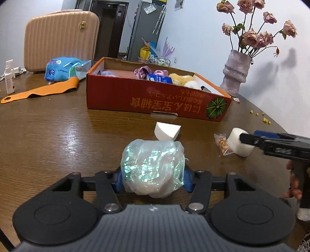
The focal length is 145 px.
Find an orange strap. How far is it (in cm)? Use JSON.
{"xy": [38, 92], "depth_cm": 26.8}
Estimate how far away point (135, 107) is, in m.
0.278
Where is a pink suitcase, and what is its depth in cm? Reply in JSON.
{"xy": [60, 38], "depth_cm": 35.1}
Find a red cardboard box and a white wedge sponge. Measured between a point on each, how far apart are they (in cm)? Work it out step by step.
Red cardboard box: at (155, 99), depth ≈ 27.3 cm
White wedge sponge: at (167, 131), depth ≈ 22.0 cm
Offset across the image ≈ 6.3 cm
Depth offset = 27.3 - 22.0 = 5.3 cm
Straight-line distance = sqrt(offset across the image^2 + depth offset^2) = sqrt(6.3^2 + 5.3^2) = 8.2 cm
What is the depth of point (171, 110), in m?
0.299
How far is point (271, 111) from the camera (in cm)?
59.2
